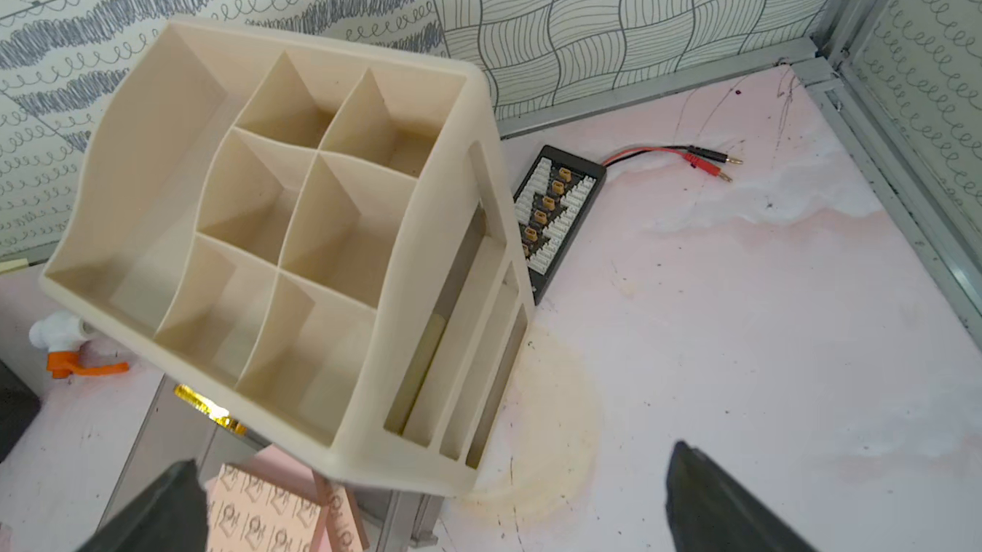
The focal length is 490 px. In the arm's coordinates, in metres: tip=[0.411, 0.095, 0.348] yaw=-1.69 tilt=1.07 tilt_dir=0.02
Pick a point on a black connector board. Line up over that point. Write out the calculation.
Black connector board: pixel (556, 208)
Where the gripper would land: (543, 541)
Gap right in the image ≈ 0.044 m
Gap up in the image ≈ 0.250 m
Image right, in the arm's axes = (cos(yaw), sin(yaw)) = (cos(-1.69), sin(-1.69)) = (-0.119, -0.993)
Image up, in the arm's axes = (-sin(yaw), cos(yaw)) = (0.993, -0.119)
Move = gap right × image right + gap up × image up = 0.044 × (-0.119, -0.993) + 0.250 × (0.993, -0.119) = (0.243, -0.073) m
Target = tip + move = (0.411, 0.095) + (0.243, -0.073) = (0.654, 0.022) m
Length of the move = √(0.243² + (-0.073)²) = 0.254 m
Lined up already (within 0.02 m)? 0.254 ≥ 0.02, so no
